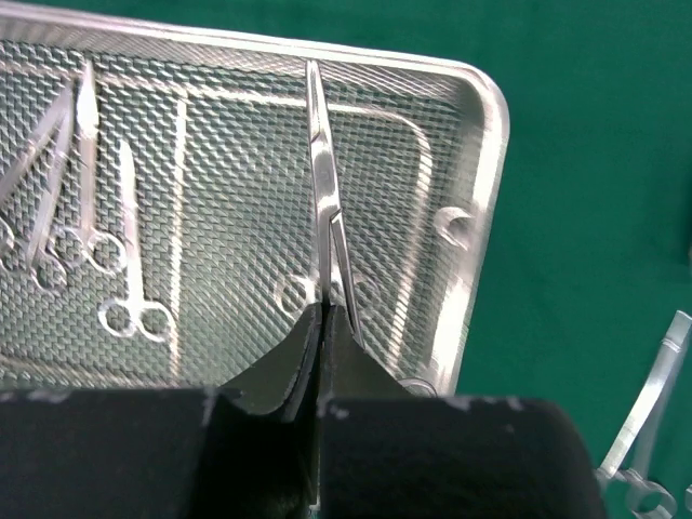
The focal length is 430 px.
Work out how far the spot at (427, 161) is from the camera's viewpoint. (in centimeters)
Around 25.8 cm.
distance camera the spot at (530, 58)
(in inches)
The depth is 9.5 in.
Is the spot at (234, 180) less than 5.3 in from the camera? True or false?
False
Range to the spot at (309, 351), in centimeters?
It's 9.8 cm away.
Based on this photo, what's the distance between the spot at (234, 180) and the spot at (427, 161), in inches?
I get 4.8 in.
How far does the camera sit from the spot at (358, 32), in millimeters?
It's roughly 244 mm from the lens.
